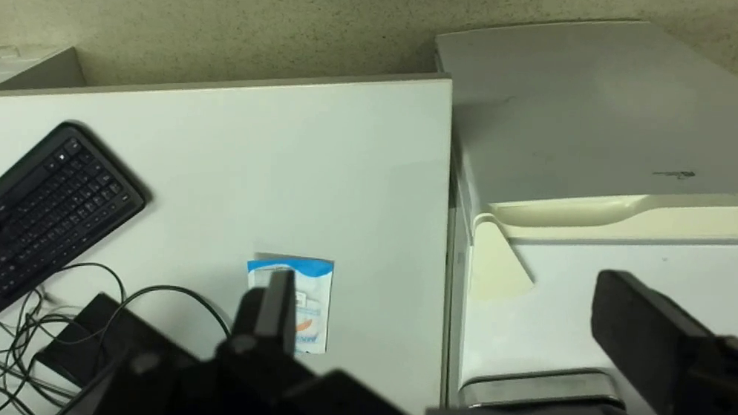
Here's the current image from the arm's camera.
distance camera the coffee machine located at (x=540, y=390)
[cm] Tell me briefly.
Looks like 70.6 cm.
Compare the spot at (x=722, y=356) with the spot at (x=404, y=93): which one is closer to the camera? Tell me briefly.
The spot at (x=722, y=356) is nearer the lens.
What's the z-distance of the spot at (x=598, y=402) from the camera, in cm? Tell me briefly.
Looks like 67.0 cm.
Distance of the spot at (x=86, y=102) from the lens, in cm? Tell me briefly.
Around 75.1 cm.
Quick check: how far is the spot at (x=397, y=134) from the coffee machine located at (x=540, y=390), in cm? Tell me briefly.
Roughly 38.2 cm in a straight line.
please estimate depth for the spot at (x=477, y=227)
[cm] Tell me briefly.
About 60.6 cm.
What's the depth to the spot at (x=397, y=134), in cm? Tell me briefly.
Estimated at 73.7 cm.
